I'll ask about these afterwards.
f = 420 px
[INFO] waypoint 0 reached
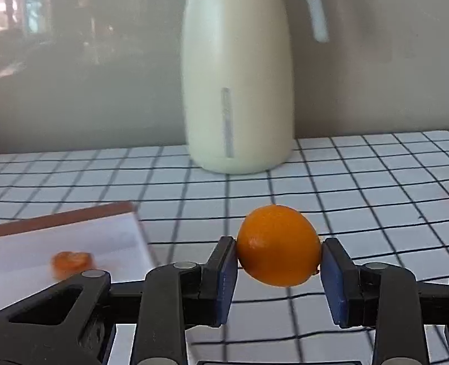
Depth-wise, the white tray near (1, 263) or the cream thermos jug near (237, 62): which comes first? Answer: the white tray
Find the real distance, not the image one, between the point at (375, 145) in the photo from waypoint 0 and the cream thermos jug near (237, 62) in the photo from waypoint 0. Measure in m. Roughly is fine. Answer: roughly 0.23 m
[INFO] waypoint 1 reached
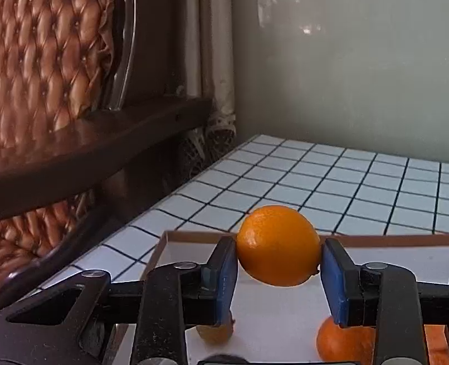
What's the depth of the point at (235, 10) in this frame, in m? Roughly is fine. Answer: roughly 0.65 m
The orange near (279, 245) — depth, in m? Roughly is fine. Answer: roughly 0.14 m
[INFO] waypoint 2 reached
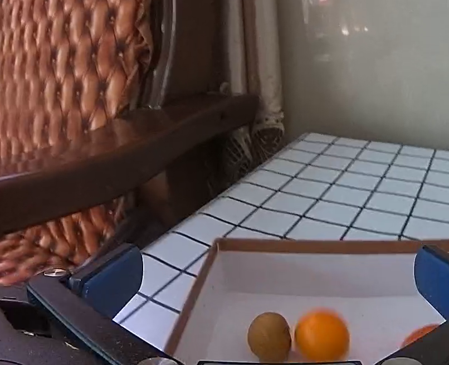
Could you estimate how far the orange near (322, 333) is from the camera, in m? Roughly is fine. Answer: roughly 0.20 m
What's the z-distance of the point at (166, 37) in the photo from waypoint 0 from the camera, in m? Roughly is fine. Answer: roughly 0.56 m
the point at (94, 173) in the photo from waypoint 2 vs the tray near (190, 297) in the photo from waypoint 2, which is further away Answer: the point at (94, 173) in the photo from waypoint 2
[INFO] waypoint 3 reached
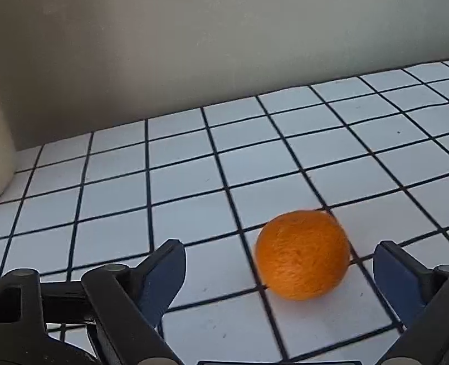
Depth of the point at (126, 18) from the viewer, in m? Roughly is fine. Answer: roughly 0.33 m
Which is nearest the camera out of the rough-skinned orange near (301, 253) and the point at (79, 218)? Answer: the rough-skinned orange near (301, 253)
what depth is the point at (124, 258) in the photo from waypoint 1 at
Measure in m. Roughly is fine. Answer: roughly 0.37 m
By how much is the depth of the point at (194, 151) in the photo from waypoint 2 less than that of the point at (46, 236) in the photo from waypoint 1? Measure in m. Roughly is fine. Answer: 0.09 m
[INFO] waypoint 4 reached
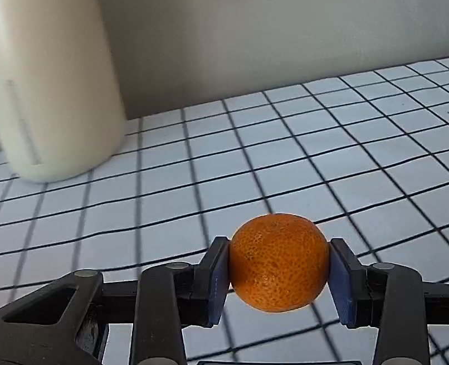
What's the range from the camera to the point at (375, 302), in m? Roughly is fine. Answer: roughly 0.10 m
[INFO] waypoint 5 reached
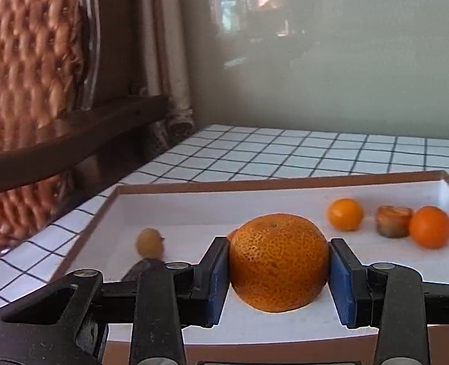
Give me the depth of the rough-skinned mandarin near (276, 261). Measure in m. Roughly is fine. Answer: roughly 0.13 m
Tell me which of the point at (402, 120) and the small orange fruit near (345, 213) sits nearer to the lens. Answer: the small orange fruit near (345, 213)
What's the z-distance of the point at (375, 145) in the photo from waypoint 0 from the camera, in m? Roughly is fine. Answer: roughly 0.54 m
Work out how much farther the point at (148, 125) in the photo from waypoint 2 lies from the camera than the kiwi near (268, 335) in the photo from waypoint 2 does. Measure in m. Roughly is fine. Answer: roughly 0.24 m
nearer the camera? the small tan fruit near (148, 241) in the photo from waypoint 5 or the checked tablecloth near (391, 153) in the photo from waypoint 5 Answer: the small tan fruit
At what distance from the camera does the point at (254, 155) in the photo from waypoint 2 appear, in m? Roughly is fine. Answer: roughly 0.67 m
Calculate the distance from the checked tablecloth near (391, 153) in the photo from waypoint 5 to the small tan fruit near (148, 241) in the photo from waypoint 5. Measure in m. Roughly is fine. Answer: roughly 0.37 m
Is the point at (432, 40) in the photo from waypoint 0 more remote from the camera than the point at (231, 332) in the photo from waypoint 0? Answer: yes
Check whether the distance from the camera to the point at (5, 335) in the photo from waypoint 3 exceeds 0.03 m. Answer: yes
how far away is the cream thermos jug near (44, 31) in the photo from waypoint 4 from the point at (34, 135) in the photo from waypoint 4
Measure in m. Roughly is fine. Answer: roughly 0.09 m
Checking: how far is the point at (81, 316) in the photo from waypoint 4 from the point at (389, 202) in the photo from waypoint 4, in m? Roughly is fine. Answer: roughly 0.24 m
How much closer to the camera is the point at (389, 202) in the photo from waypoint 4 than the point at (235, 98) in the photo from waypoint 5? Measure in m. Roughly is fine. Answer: 0.50 m
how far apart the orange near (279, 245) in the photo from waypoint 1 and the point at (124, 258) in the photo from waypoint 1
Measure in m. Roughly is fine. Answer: roughly 0.25 m
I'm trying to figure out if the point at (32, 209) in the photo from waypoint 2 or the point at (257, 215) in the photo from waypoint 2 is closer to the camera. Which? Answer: the point at (32, 209) in the photo from waypoint 2
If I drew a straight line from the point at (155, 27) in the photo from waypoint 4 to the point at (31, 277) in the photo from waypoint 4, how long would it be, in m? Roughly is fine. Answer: roughly 0.31 m
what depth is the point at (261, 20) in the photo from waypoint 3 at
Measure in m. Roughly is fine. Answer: roughly 0.35 m
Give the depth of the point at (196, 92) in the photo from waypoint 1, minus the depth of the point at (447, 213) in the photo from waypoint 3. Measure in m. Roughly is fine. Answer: 0.47 m
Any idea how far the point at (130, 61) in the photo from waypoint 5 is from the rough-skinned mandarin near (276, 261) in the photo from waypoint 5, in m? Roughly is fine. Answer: roughly 0.66 m
